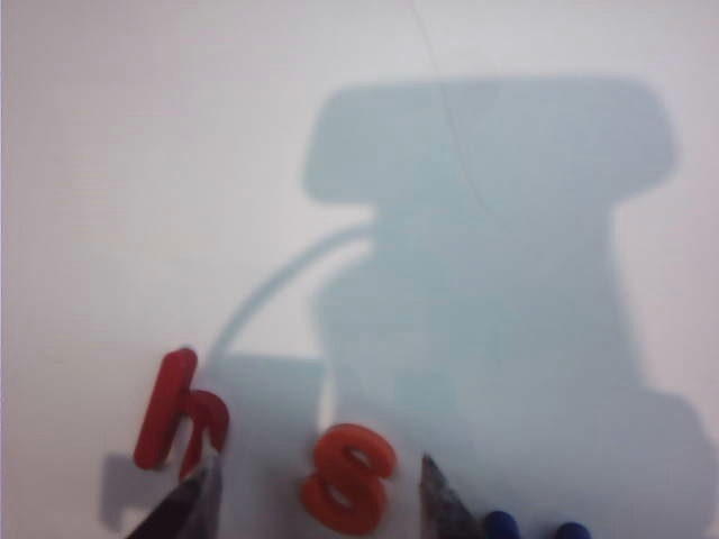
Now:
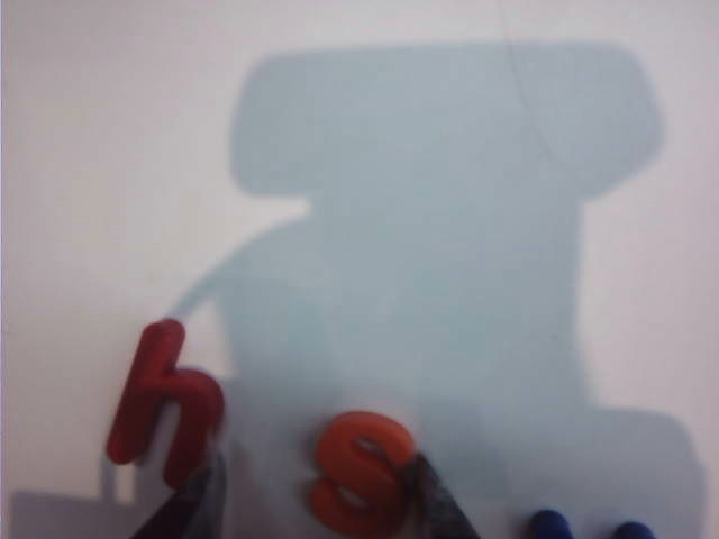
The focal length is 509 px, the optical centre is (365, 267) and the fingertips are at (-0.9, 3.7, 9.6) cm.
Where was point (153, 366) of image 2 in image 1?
[171, 388]
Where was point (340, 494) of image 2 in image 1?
[330, 494]
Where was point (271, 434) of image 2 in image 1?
[269, 444]
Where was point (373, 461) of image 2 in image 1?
[358, 467]
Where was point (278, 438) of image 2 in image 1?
[275, 448]
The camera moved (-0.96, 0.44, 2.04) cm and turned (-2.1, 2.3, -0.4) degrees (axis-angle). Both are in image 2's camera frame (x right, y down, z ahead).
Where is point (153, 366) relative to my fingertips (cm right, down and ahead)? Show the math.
Same point in image 1: (171, 388)
Lens distortion: small
Without the rotation = (171, 388) rotated by (2.1, -2.3, 0.4) degrees = (148, 369)
Shift in x = 148 - 153 = -5 px, too small to triangulate
Depth ~ 10.4 cm
Right of the camera = (x - centre x) * depth / focal length = (153 - 365) * 10.4 / 509 = -4.3 cm
Down from the camera = (y - centre y) * depth / focal length = (366 - 267) * 10.4 / 509 = 2.0 cm
Offset = (right, down, depth) - fingertips = (-4.3, 2.0, 10.4) - (-0.9, 3.7, 9.6) = (-3.4, -1.7, 0.8) cm
Would closing now pinch that exact spot? no
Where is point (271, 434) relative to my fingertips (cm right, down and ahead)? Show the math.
Same point in image 1: (269, 444)
Lens distortion: small
Without the rotation = (269, 444) rotated by (2.1, -2.3, 0.4) degrees = (248, 424)
Shift in x = 248 - 271 = -23 px
Pixels from centre = 248 - 365 = -117 px
Depth = (focal length * move right - pixels from centre * move ahead) / shift = (509 * (-0.96) - (-117) * 2.04) / (-23) = (-488.64 - (-238.68)) / (-23) = -249.96 / (-23) = 10.9 cm
Right of the camera = (x - centre x) * depth / focal length = (271 - 365) * 10.9 / 509 = -2.0 cm
Down from the camera = (y - centre y) * depth / focal length = (434 - 267) * 10.9 / 509 = 3.6 cm
Offset = (right, down, depth) - fingertips = (-2.0, 3.6, 10.9) - (-0.9, 3.7, 9.6) = (-1.1, -0.1, 1.3) cm
Would closing now pinch that exact spot? maybe
